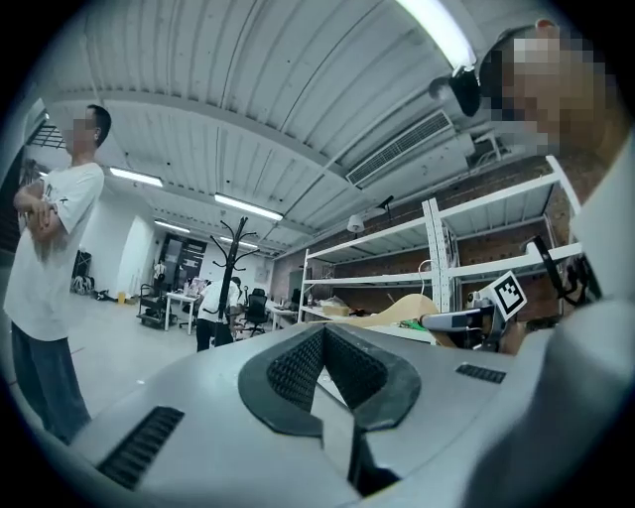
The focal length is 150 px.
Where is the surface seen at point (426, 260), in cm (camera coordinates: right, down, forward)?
(121.6, 8.9, 149.7)

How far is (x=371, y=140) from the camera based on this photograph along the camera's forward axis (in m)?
1.423

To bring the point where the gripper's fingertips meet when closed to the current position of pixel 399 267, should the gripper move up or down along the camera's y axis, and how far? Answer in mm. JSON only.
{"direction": "down", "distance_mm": 135}

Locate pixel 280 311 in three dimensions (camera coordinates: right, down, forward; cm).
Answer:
(-92.7, 138.6, 335.2)

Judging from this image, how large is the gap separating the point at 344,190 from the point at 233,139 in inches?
70.01

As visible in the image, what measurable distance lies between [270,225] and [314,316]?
2.615m

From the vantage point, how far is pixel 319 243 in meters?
3.705

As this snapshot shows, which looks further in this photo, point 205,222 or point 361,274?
point 205,222

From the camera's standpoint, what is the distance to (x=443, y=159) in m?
1.100

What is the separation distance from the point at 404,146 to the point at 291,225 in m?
2.890

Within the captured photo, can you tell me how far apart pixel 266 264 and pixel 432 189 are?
5963mm

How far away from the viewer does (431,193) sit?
1561mm

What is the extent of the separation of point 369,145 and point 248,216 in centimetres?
316.8

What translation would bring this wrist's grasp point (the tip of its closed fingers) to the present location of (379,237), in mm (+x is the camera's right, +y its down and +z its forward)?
(606, -208, 1355)

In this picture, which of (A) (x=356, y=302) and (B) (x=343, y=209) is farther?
(B) (x=343, y=209)

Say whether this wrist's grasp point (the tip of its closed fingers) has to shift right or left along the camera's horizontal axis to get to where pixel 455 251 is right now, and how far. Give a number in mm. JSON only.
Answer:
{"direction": "right", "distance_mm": 1338}

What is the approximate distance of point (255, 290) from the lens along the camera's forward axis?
3.912 m

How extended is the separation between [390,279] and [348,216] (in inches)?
83.38

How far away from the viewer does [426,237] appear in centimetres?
131.7

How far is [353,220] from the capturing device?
1806 millimetres

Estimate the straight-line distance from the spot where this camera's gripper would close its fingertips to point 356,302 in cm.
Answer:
230.7

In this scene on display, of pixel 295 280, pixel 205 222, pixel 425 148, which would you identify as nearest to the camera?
pixel 425 148

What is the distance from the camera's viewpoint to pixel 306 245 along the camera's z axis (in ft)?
13.899

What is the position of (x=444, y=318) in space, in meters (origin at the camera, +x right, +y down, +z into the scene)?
(0.196, 0.104, 0.182)

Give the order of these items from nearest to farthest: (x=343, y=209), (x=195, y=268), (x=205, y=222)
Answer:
(x=343, y=209) < (x=205, y=222) < (x=195, y=268)

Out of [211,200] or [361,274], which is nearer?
[361,274]

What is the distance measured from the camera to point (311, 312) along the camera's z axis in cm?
201.4
